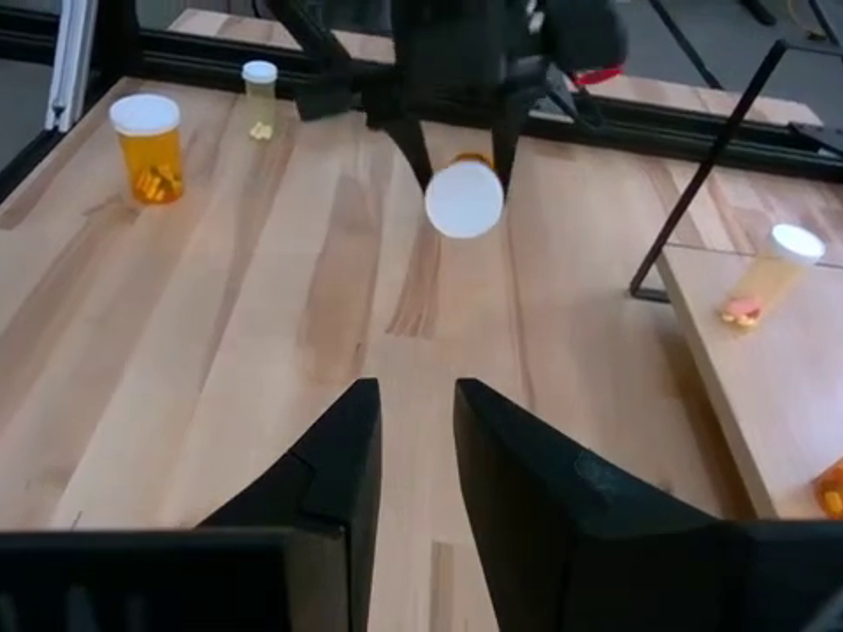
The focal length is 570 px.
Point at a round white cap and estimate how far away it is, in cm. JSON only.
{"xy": [466, 201], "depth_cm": 33.3}
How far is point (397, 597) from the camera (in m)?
0.25
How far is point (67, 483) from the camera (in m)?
0.27
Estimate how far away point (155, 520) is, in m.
0.27
